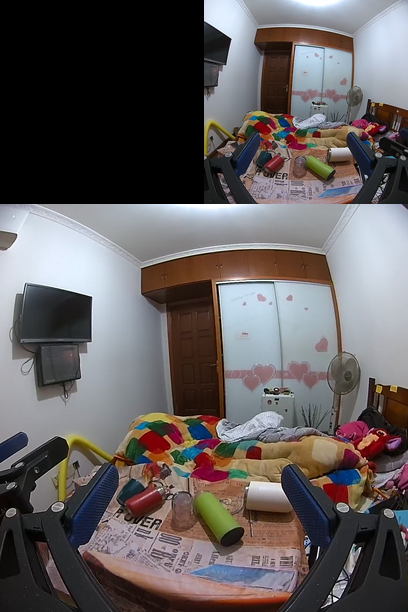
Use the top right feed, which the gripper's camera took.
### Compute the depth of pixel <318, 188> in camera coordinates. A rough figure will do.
1 foot

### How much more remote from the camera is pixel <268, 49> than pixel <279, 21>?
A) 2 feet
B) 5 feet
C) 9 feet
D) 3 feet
D

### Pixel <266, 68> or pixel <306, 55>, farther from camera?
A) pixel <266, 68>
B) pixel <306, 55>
A

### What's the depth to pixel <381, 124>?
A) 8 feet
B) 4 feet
B

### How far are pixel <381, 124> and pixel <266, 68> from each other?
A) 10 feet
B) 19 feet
A

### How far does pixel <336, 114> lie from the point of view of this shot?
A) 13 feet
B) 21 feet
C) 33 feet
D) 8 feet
D

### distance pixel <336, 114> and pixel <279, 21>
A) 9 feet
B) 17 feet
A

